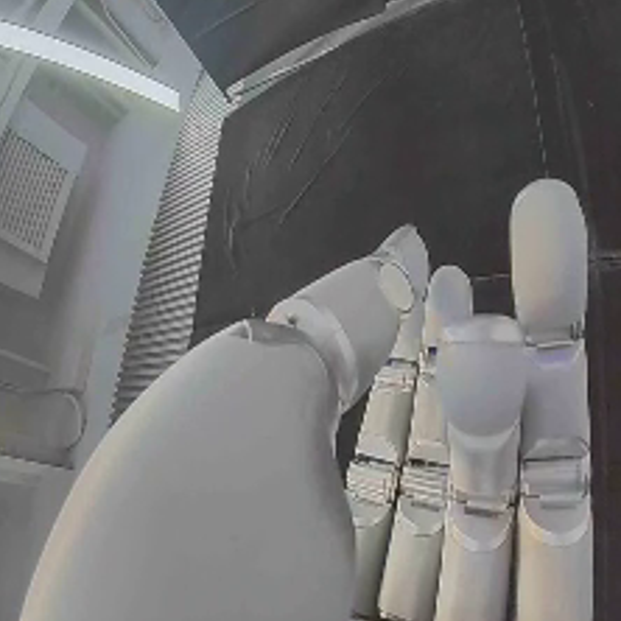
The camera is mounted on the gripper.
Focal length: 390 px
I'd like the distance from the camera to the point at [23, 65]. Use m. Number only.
1.32

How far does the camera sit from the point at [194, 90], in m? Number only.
1.67

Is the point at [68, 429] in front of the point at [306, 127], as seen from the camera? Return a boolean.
False

